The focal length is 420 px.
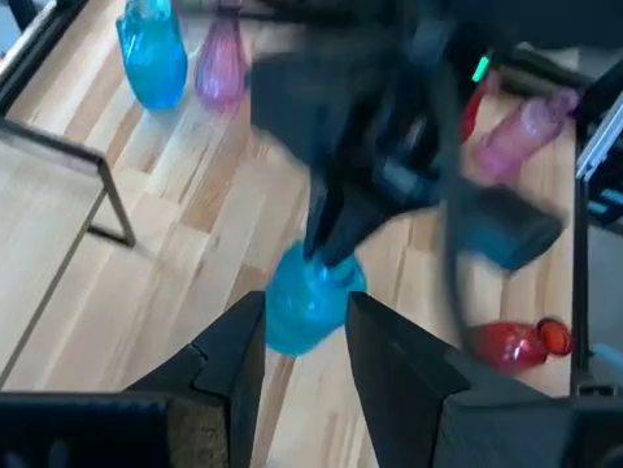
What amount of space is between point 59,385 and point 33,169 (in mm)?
209

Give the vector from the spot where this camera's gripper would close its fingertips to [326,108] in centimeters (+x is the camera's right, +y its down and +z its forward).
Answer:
(0.5, -6.8, 5.2)

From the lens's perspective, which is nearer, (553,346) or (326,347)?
(553,346)

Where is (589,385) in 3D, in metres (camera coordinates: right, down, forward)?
(0.306, 0.167, 0.488)

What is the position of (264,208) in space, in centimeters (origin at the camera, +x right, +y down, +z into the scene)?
(-5.7, -3.0, 49.8)

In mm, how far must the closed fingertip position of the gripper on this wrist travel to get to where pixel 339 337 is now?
366

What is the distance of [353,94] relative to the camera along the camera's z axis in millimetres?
156

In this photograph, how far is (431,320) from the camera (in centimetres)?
49.8

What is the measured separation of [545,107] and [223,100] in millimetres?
385

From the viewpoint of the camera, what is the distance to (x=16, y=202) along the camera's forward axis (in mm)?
288

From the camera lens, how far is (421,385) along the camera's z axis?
0.067 meters

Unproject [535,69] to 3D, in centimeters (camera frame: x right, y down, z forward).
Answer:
(34.5, -25.4, 68.2)

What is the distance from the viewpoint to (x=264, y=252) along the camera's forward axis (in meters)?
0.478

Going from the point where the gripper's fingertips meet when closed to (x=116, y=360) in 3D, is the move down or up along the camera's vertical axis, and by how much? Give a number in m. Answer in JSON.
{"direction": "down", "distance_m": 0.105}

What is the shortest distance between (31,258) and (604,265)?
1915 millimetres

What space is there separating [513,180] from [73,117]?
1.907 feet

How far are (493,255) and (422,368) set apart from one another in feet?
0.361

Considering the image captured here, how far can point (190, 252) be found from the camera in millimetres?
456

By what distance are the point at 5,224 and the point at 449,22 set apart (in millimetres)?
304

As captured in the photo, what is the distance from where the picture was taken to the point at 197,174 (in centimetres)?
49.3

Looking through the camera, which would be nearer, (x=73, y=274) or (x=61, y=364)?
(x=61, y=364)

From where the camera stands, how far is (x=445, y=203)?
0.178 metres

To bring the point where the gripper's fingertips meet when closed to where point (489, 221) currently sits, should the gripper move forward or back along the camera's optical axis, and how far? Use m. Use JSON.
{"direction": "forward", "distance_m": 0.056}

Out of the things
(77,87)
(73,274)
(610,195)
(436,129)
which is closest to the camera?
(436,129)

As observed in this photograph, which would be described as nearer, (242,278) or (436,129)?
(436,129)

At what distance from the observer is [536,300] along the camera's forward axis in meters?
0.542

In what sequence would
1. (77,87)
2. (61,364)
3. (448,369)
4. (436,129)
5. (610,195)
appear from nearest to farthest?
(448,369), (436,129), (61,364), (77,87), (610,195)
